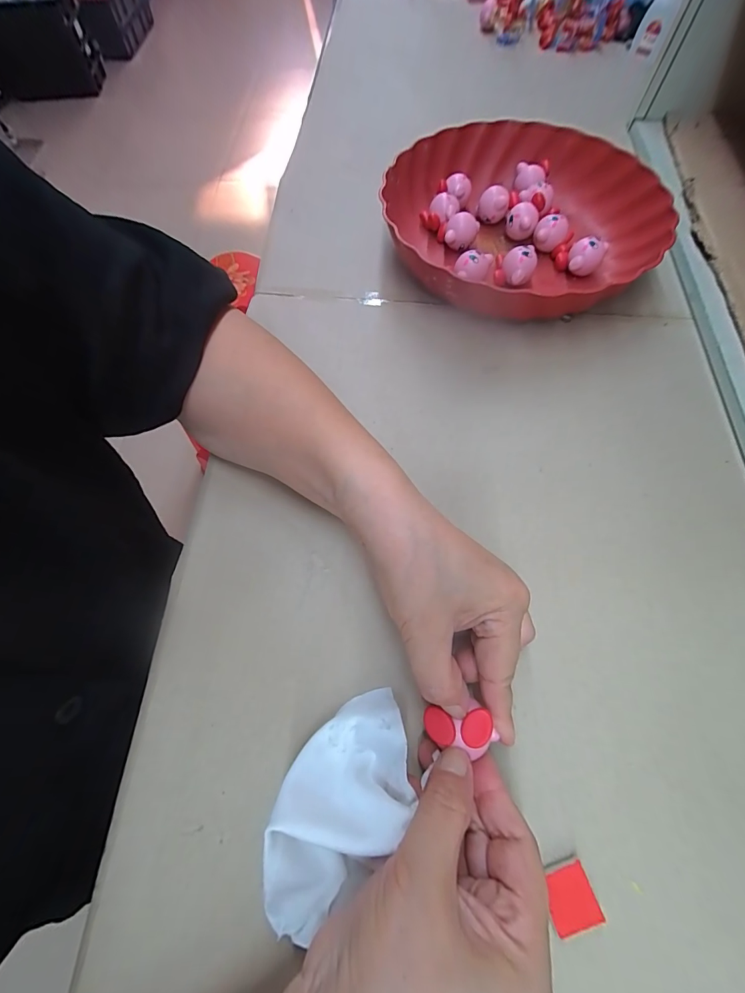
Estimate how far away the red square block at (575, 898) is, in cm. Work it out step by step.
Edges: (555, 865), (583, 933)
Physical span ≈ 3.4 cm
Span in the image = √((583 - 555)² + (933 - 865)²) = 74 px
Focal length ≈ 380 px
Distance from the camera = focal length · physical span / span in the image = 380 · 3.4 / 74 = 17.5 cm
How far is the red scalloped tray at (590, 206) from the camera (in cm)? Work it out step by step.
Edges: (382, 215), (678, 215)
Physical span ≈ 27.8 cm
Span in the image = 678 - 382 = 296 px
Distance from the camera = focal length · physical span / span in the image = 380 · 27.8 / 296 = 35.7 cm
